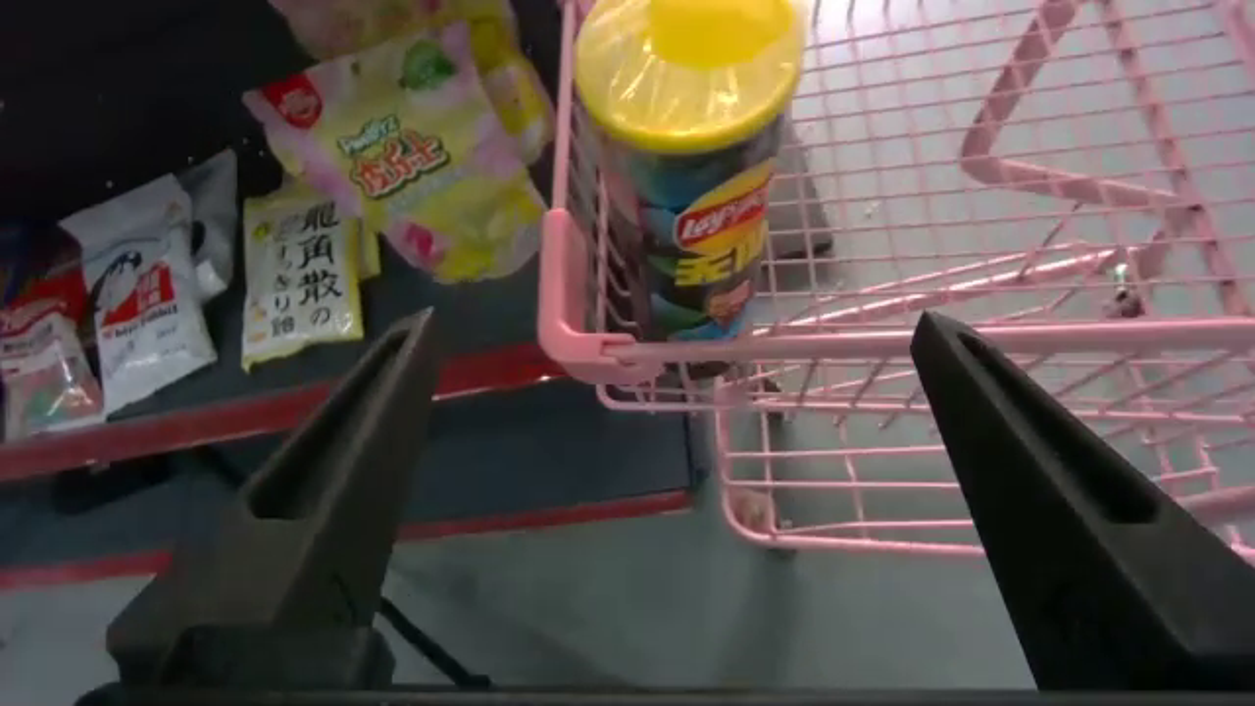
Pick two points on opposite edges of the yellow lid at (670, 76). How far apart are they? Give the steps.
True size: about 6.6 cm
Opposite edges: (575, 76), (799, 76)
Size in the image = 799 - 575 = 224 px
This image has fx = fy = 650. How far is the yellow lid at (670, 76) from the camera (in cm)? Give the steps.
Distance = focal length * true size / size in the image = 650 * 6.6 / 224 = 19.2 cm
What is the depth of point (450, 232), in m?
0.517
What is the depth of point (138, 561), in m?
1.085
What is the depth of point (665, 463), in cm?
86.0
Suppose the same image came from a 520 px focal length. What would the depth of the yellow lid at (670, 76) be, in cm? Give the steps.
Distance = focal length * true size / size in the image = 520 * 6.6 / 224 = 15.3 cm
